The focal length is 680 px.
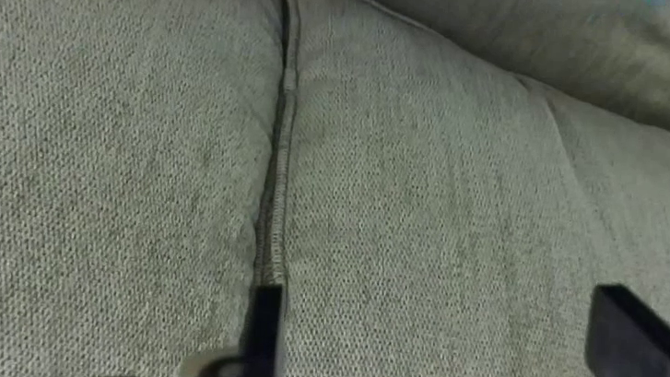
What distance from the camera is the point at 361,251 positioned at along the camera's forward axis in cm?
46.5

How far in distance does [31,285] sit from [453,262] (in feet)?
0.92

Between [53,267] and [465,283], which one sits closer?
[53,267]

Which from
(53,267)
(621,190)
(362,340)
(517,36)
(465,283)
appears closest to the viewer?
(53,267)

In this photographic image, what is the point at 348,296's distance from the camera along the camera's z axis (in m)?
0.44

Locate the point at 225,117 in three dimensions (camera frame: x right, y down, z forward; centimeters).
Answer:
(-7.7, -4.9, 47.5)

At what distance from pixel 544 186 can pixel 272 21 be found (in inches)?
10.36

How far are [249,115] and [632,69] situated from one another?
508 mm

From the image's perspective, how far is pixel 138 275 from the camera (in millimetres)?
381

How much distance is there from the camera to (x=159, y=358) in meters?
0.37

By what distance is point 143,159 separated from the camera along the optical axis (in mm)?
412

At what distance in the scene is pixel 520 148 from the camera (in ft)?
1.90

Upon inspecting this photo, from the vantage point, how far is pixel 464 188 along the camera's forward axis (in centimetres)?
52.3

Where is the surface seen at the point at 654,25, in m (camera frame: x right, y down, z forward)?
(0.352, -0.179, 0.771)

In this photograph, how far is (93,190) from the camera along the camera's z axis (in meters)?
0.38

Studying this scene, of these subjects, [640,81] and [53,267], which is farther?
[640,81]

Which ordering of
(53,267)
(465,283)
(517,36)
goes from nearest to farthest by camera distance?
1. (53,267)
2. (465,283)
3. (517,36)

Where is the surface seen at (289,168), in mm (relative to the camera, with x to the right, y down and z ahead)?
(-33, -14, 495)

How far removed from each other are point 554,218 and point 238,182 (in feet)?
0.84

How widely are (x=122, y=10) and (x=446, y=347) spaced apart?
0.31 metres

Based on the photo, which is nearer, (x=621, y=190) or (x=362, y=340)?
(x=362, y=340)

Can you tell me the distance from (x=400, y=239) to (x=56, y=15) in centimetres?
26.8

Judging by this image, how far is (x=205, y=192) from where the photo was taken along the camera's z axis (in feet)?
1.43
